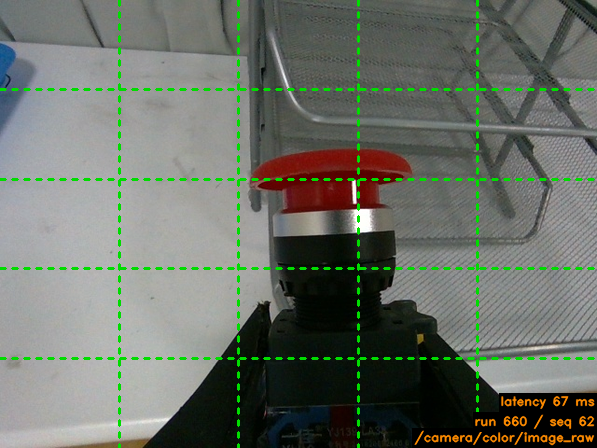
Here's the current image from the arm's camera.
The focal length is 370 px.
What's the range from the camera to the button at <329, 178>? It's 7.9 centimeters away.
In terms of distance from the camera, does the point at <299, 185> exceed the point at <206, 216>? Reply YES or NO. NO.
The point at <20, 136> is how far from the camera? The point at <20, 136> sits about 38.9 centimeters away.
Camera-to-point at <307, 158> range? Estimated at 7.7 centimeters.
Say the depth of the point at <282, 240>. It's about 8.2 centimeters away.
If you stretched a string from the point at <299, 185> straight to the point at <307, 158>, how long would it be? 0.7 centimeters or so.
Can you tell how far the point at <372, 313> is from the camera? About 8.1 centimeters from the camera.
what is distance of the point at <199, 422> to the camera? 6.3 centimeters from the camera.
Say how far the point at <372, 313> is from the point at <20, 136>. It comes to 45.1 centimeters.
